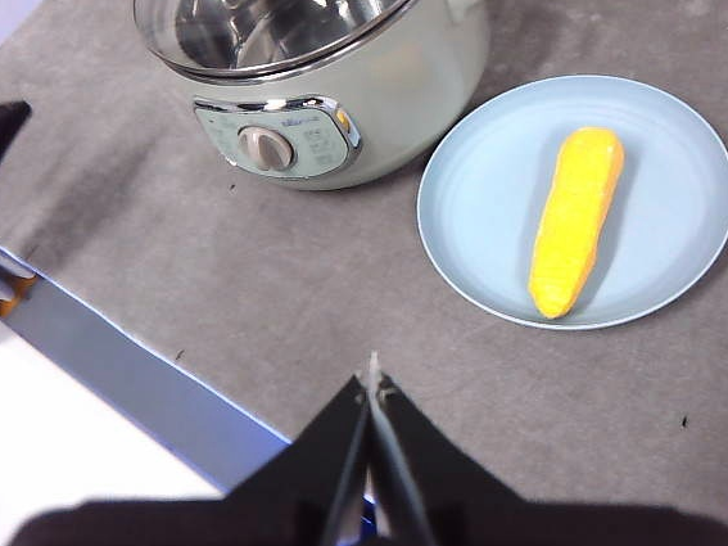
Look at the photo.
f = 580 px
Which sits in front relative to the camera, the plate near (464, 213) or the corn near (575, 220)?
the corn
Which sits in front relative to the camera, the lidded steamer near (412, 85) or pixel (141, 95)?
the lidded steamer near (412, 85)
Which sits in front relative to the camera, pixel (670, 432) or pixel (425, 357)?
pixel (670, 432)
Which sits in front relative to the camera, pixel (116, 118) or pixel (468, 357)?
pixel (468, 357)
Tell me how far into the scene pixel (298, 94) sits, measured from the camera.
35.8cm
Compute the depth of pixel (646, 257) in camera coordinates.
36.7cm
